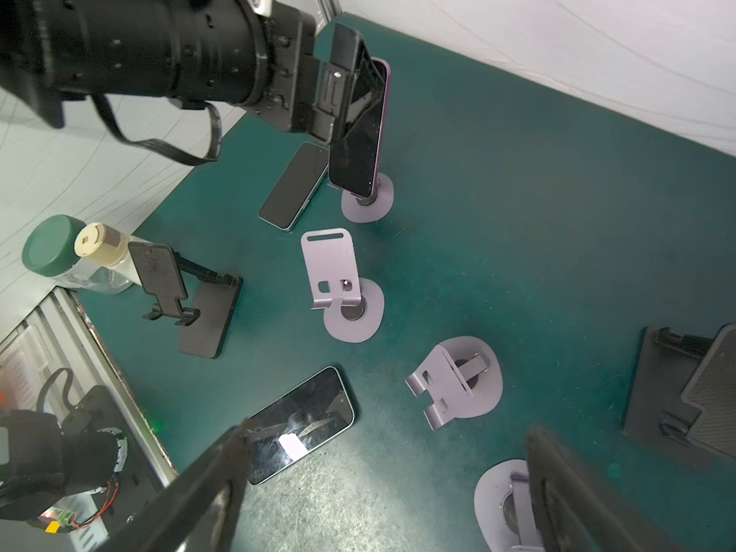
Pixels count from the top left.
Tell me the distance from the viewpoint to the point at (329, 493). approximately 359 millimetres
What is the depth value of the point at (507, 450)? approximately 323 millimetres
camera to the point at (112, 299) distance pls approximately 547 millimetres
From this vantage point, how far off is the point at (379, 531)? approximately 333 millimetres
Is the camera closer to the point at (362, 482) than to the point at (412, 89)? (yes/no) yes
depth of the point at (640, 378) approximately 303 millimetres
How distant is the point at (379, 531) from the point at (362, 482)? approximately 44 millimetres
